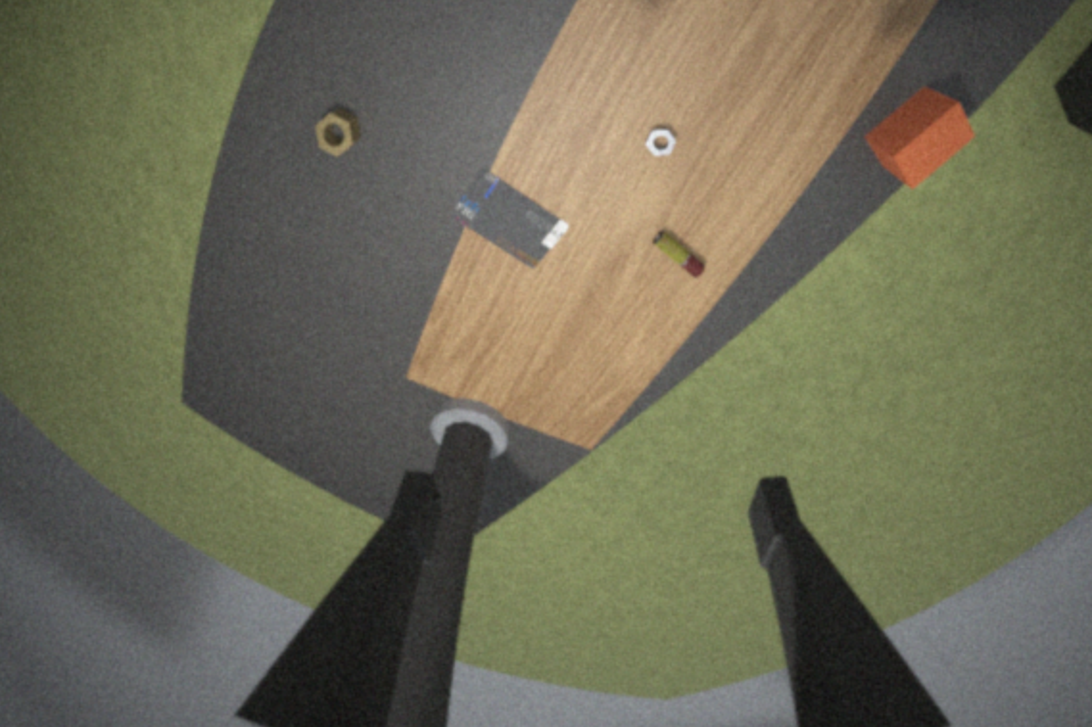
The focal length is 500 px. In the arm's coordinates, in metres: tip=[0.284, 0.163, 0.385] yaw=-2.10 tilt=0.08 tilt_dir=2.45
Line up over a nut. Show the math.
Nut: pixel (661, 148)
Spot straight below the gripper: (605, 155)
Error right in the image ≈ 0.042 m
Error up in the image ≈ 0.008 m
Image right, in the arm's axes = (cos(yaw), sin(yaw)) = (cos(-2.10), sin(-2.10)) = (-0.505, -0.863)
Image up, in the arm's axes = (-sin(yaw), cos(yaw)) = (0.863, -0.505)
Move = error right * image right + error up * image up = 0.042 * (-0.505, -0.863) + 0.008 * (0.863, -0.505) = (-0.014, -0.040) m
New position = tip + move = (0.284, 0.163) + (-0.014, -0.040) = (0.270, 0.123) m
Length of the move = sqrt((-0.014)^2 + (-0.040)^2) = 0.042 m
Lined up before moving (within 0.02 m)? 0.042 >= 0.02, so no
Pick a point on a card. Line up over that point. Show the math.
Card: pixel (509, 219)
Spot straight below the gripper: (605, 155)
Error right in the image ≈ -0.078 m
Error up in the image ≈ -0.056 m
Image right, in the arm's axes = (cos(yaw), sin(yaw)) = (cos(-2.10), sin(-2.10)) = (-0.505, -0.863)
Image up, in the arm's axes = (-sin(yaw), cos(yaw)) = (0.863, -0.505)
Move = error right * image right + error up * image up = -0.078 * (-0.505, -0.863) + (-0.056) * (0.863, -0.505) = (-0.009, 0.096) m
New position = tip + move = (0.284, 0.163) + (-0.009, 0.096) = (0.275, 0.259) m
Length of the move = sqrt((-0.009)^2 + 0.096^2) = 0.096 m
Lined up before moving (within 0.02 m)? 0.096 >= 0.02, so no
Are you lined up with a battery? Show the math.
Battery: pixel (678, 254)
Spot straight below the gripper: (605, 155)
Error right in the image ≈ 0.062 m
Error up in the image ≈ -0.078 m
Image right, in the arm's axes = (cos(yaw), sin(yaw)) = (cos(-2.10), sin(-2.10)) = (-0.505, -0.863)
Image up, in the arm's axes = (-sin(yaw), cos(yaw)) = (0.863, -0.505)
Move = error right * image right + error up * image up = 0.062 * (-0.505, -0.863) + (-0.078) * (0.863, -0.505) = (-0.099, -0.014) m
New position = tip + move = (0.284, 0.163) + (-0.099, -0.014) = (0.185, 0.149) m
Length of the move = sqrt((-0.099)^2 + (-0.014)^2) = 0.100 m
Lined up (within 0.02 m)? 0.100 >= 0.02, so no
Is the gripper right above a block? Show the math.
Block: pixel (920, 137)
Spot straight below the gripper: (605, 155)
Error right in the image ≈ 0.231 m
Error up in the image ≈ 0.051 m
Image right, in the arm's axes = (cos(yaw), sin(yaw)) = (cos(-2.10), sin(-2.10)) = (-0.505, -0.863)
Image up, in the arm's axes = (-sin(yaw), cos(yaw)) = (0.863, -0.505)
Move = error right * image right + error up * image up = 0.231 * (-0.505, -0.863) + 0.051 * (0.863, -0.505) = (-0.073, -0.225) m
New position = tip + move = (0.284, 0.163) + (-0.073, -0.225) = (0.211, -0.062) m
Length of the move = sqrt((-0.073)^2 + (-0.225)^2) = 0.237 m
Lined up (within 0.02 m)? 0.237 >= 0.02, so no
